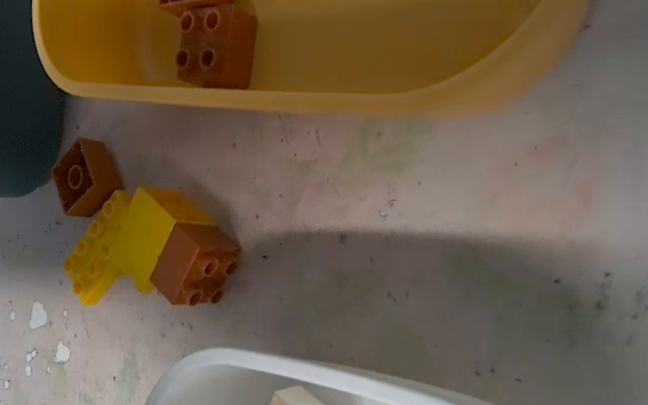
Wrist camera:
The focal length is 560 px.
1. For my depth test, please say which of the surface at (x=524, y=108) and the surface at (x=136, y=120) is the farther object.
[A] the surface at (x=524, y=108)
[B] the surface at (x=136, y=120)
[B]
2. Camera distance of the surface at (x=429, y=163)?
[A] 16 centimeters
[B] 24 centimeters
[B]
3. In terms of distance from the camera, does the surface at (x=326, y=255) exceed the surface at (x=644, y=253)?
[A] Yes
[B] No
[A]
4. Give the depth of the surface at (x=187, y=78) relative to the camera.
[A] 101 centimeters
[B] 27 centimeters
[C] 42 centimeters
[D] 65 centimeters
[B]
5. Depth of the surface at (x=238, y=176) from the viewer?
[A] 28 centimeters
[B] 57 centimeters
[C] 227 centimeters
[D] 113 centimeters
[A]
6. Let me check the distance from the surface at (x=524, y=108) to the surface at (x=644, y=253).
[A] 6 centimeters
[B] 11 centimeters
[A]
